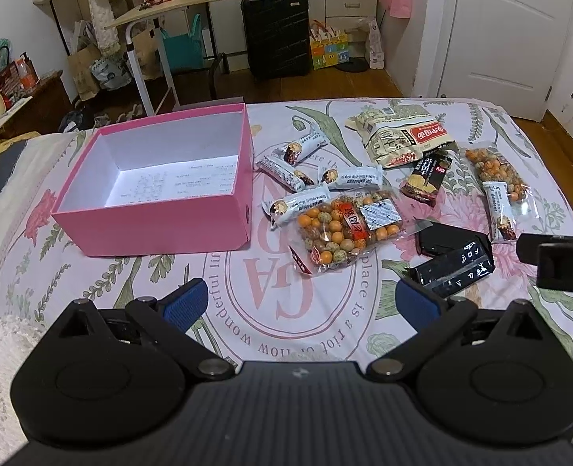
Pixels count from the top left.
camera to the spot at x=524, y=374 distance pls
Report lengths in centimetres. No need to be exact. Number only.

5

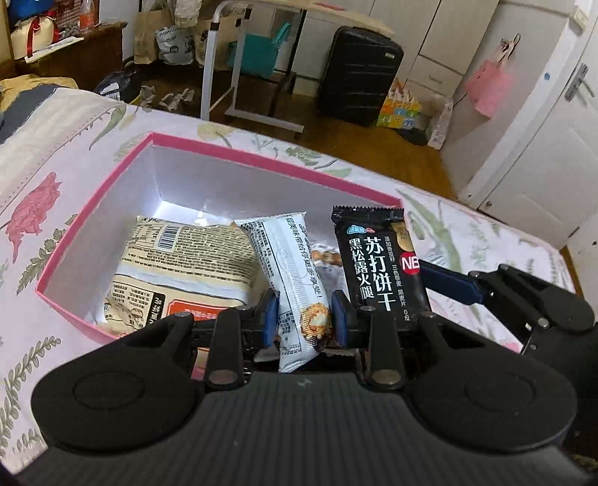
camera to the spot at x=389, y=62 distance pls
Report lengths in centimetres. No need to be exact. Number only.

118

